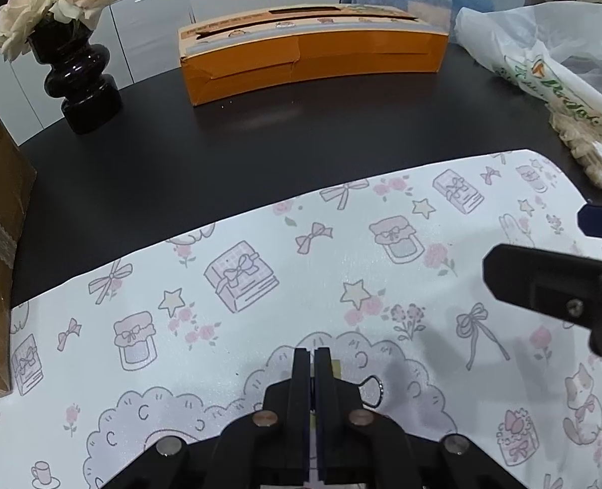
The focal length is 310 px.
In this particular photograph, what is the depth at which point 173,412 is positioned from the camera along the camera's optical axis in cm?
14.4

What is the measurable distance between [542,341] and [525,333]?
17 millimetres

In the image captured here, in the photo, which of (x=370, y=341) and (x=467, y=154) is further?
(x=467, y=154)

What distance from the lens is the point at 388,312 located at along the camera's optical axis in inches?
6.94

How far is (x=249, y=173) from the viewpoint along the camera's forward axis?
241 mm

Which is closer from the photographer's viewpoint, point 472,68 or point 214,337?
point 214,337

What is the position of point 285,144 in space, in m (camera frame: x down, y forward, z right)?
(-0.088, 0.261, -0.013)

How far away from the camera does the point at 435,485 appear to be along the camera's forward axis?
5.6 centimetres

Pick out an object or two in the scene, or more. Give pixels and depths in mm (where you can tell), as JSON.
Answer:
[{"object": "white plastic bag", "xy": [575, 60]}, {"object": "patterned mat", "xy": [252, 225], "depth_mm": 212}]

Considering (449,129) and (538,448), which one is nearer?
(538,448)

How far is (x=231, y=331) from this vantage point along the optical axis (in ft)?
0.56

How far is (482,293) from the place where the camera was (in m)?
0.18

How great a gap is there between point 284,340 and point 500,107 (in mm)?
404

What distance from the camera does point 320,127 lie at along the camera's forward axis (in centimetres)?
27.5

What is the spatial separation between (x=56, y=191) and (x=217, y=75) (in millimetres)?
209

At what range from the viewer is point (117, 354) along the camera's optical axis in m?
0.16

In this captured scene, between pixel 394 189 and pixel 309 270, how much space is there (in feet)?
0.32

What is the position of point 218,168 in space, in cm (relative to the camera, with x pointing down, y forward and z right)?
(-6.4, 24.6, -6.8)
